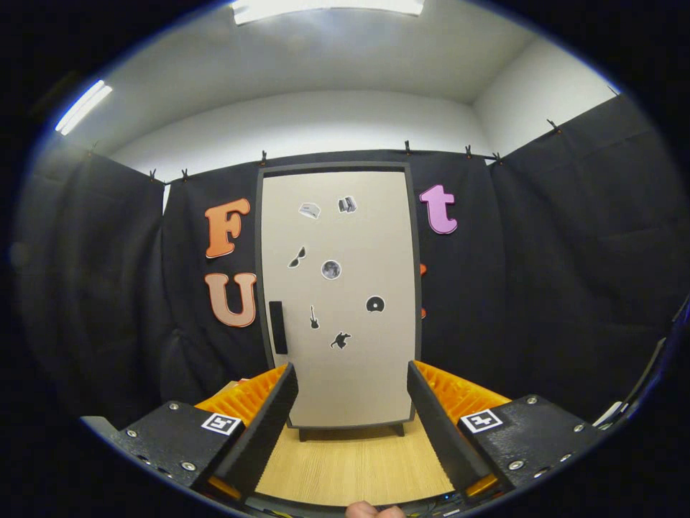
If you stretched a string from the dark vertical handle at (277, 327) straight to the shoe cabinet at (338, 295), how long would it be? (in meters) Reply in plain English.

About 0.155 meters apart.

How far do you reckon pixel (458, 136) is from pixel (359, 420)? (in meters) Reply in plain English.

Looks like 1.919 meters.

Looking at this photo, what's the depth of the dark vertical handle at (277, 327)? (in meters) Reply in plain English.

Around 0.470 meters.

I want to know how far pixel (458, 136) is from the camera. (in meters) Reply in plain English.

Depth: 1.347 meters.

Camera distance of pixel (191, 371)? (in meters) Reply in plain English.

0.890 meters, roughly.

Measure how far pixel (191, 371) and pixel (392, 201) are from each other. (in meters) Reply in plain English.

About 1.275 meters apart.

